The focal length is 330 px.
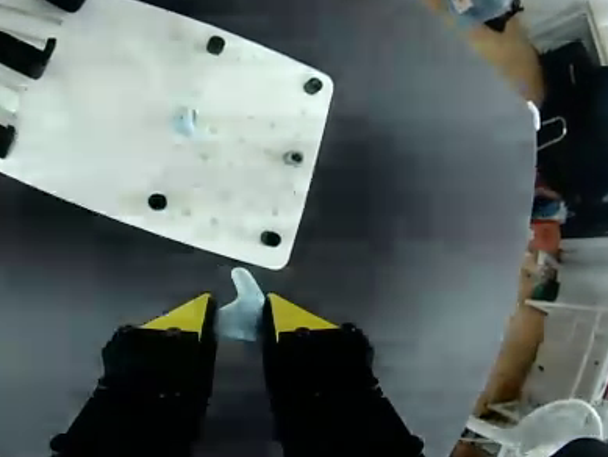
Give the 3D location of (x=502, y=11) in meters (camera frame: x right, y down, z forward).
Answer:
(1.139, -1.074, 1.259)

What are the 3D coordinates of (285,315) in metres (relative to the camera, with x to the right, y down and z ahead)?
(-0.005, 0.027, 0.100)

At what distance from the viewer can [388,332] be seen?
0.968 ft

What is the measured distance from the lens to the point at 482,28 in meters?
1.53

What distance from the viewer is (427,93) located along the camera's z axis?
0.31 metres

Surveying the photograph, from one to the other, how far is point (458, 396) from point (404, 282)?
0.22 meters

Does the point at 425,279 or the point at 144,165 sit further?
the point at 425,279

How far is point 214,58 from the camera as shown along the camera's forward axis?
211 mm

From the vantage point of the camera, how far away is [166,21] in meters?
0.19

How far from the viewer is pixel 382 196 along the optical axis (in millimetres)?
283

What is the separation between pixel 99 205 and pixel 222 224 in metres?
0.09

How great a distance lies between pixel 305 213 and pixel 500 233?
0.28m

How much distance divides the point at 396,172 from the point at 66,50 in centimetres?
28.9

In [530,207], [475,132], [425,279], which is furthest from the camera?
[530,207]

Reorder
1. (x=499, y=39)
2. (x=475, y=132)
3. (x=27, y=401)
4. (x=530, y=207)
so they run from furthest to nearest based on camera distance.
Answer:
(x=499, y=39) → (x=530, y=207) → (x=475, y=132) → (x=27, y=401)

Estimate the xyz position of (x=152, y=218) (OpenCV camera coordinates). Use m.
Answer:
(-0.098, -0.005, 0.200)

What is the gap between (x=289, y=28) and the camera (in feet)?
0.80

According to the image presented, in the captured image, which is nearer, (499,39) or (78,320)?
(78,320)

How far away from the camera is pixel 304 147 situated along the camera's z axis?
0.24 m

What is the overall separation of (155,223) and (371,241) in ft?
0.57

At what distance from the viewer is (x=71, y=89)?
0.552 feet

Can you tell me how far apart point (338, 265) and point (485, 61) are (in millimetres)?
358

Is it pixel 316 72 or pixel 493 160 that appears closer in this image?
pixel 316 72
